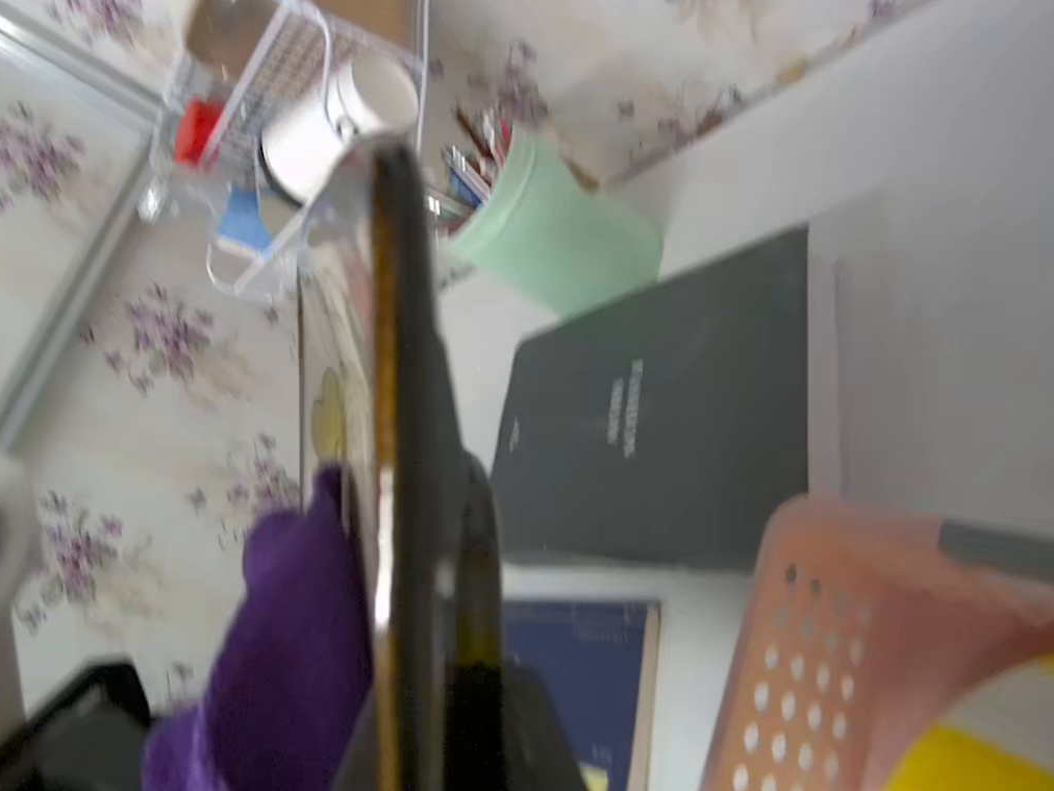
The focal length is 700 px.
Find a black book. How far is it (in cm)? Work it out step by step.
Location: (650, 458)
Edge pixels: (659, 283), (668, 563)
Size in the image = √((668 − 659)² + (563 − 283)²) = 280 px
Real size ≈ 17.5 cm
Depth = focal length × real size ÷ size in the image = 700 × 17.5 ÷ 280 = 43.8 cm
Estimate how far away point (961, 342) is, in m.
0.35
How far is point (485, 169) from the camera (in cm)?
55.6
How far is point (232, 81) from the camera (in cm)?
58.8
